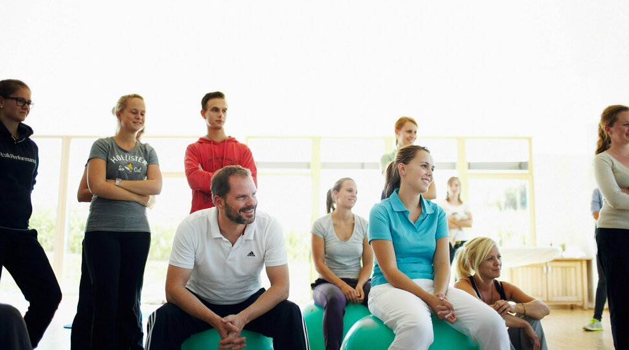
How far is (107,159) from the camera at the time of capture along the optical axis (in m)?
2.58

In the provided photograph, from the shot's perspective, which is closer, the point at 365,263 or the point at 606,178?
the point at 606,178

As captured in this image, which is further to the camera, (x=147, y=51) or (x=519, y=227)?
(x=519, y=227)

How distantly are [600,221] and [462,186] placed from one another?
5072mm

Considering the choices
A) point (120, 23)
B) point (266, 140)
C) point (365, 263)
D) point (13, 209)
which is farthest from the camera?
point (266, 140)

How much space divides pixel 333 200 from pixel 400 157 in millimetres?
1255

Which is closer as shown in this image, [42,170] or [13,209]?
[13,209]

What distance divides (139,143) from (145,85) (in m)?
3.41

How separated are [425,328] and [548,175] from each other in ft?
21.3

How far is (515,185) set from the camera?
756cm

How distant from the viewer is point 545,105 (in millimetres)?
6066

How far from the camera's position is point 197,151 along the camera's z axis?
2.87m

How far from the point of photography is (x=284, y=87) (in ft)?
19.4

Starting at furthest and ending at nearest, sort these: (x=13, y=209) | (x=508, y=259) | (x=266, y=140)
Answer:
(x=266, y=140), (x=508, y=259), (x=13, y=209)

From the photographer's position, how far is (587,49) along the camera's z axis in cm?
431

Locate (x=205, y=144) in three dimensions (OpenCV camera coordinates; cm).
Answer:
(-70, -19, 290)

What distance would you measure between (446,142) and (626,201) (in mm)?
5433

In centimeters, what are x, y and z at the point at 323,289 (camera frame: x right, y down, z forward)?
(6, 73, 289)

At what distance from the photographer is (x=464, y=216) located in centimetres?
477

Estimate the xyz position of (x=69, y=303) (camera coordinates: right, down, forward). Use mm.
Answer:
(-3524, 1848, 6555)

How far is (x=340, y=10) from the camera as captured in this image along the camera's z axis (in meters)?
3.95

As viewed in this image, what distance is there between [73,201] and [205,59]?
14.3ft

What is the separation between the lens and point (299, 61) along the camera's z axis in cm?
518
